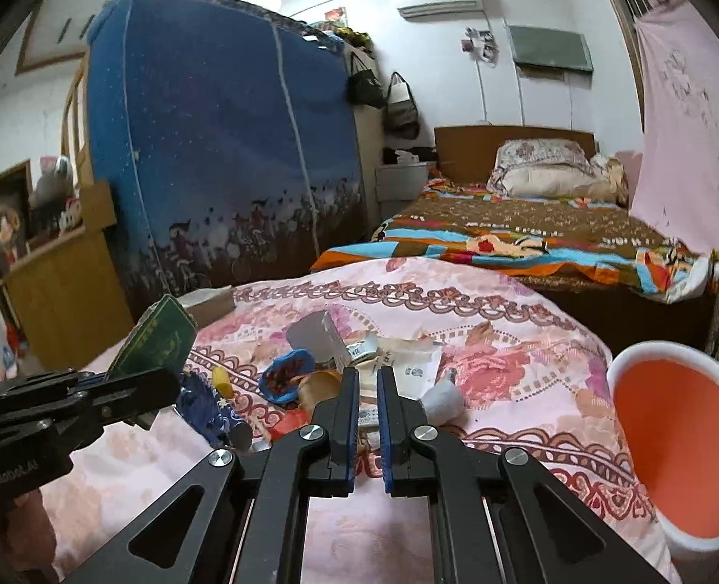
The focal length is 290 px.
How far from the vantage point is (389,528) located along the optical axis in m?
0.094

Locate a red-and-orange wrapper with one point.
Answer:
(318, 387)

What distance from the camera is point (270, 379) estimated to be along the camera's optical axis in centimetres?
19.6

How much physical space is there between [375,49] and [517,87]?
1.333 m

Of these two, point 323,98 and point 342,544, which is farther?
point 323,98

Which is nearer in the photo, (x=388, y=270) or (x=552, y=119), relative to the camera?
(x=388, y=270)

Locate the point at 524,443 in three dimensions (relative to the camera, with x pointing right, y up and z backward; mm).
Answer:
(87, -79, -122)

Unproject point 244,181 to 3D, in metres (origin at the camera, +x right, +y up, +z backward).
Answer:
(-0.428, 0.412, -0.983)

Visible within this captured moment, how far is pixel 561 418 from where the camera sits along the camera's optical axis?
0.132 metres

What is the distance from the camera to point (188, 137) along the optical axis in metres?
0.738

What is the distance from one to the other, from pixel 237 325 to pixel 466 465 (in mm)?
315

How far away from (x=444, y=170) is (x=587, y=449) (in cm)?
251.9

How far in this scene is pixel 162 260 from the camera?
75.3 cm

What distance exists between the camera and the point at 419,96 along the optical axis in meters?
2.162

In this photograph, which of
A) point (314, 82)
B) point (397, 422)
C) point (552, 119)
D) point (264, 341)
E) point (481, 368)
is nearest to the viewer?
point (397, 422)

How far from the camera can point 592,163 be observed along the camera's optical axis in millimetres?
1454

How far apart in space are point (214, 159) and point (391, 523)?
106.8cm

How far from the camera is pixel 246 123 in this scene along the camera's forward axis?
37.07 inches
